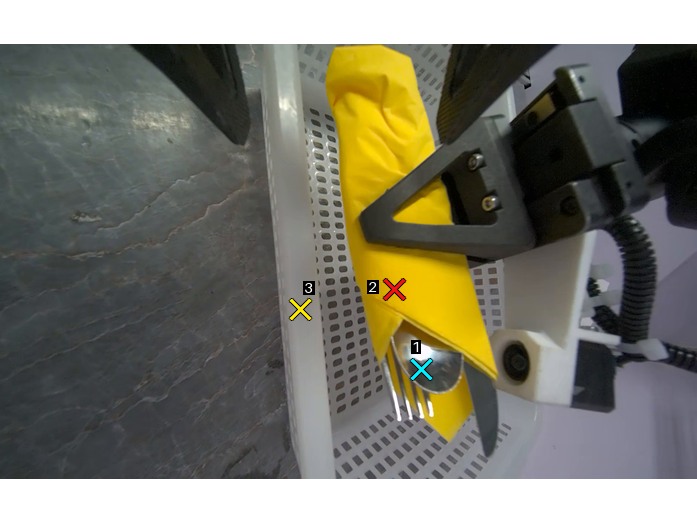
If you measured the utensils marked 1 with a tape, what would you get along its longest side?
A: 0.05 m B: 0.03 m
B
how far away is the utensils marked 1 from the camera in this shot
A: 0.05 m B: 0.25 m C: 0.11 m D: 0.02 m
C
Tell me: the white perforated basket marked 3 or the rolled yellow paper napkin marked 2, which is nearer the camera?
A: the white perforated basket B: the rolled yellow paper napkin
A
